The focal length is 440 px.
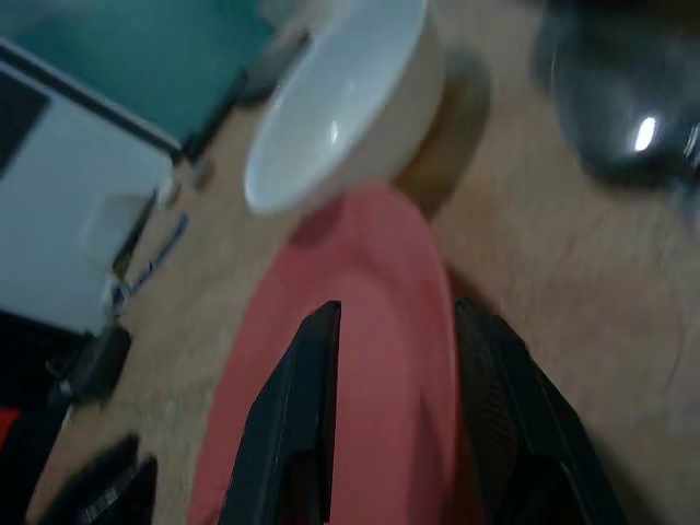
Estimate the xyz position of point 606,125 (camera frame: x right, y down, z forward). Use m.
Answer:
(0.076, -0.037, 0.127)

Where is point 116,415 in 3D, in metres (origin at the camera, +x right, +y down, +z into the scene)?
(-0.236, 0.167, 0.457)

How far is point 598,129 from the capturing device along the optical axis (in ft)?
0.42

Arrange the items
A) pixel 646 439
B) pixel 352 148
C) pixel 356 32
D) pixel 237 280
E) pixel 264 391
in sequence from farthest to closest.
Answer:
pixel 237 280
pixel 356 32
pixel 352 148
pixel 646 439
pixel 264 391

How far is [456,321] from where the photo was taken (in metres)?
0.10

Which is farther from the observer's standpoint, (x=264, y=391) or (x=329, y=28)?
(x=329, y=28)

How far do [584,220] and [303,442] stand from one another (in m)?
0.12

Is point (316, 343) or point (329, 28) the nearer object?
point (316, 343)

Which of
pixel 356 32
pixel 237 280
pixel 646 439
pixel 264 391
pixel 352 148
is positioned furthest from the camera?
pixel 237 280

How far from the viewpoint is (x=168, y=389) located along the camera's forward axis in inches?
14.41

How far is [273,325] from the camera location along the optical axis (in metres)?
0.25

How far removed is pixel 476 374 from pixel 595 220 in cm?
7.8

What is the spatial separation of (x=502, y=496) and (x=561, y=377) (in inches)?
2.45

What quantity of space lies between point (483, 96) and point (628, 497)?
16.6 centimetres

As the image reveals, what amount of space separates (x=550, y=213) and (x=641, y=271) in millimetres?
38

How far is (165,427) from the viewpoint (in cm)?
33.6

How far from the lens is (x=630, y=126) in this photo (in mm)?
121

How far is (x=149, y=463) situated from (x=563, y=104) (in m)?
0.22

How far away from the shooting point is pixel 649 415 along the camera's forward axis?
102 millimetres

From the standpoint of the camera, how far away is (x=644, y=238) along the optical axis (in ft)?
0.40

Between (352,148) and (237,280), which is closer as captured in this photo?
(352,148)

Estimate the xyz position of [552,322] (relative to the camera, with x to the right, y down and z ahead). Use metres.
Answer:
(0.062, 0.020, 0.131)

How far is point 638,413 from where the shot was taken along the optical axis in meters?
0.10
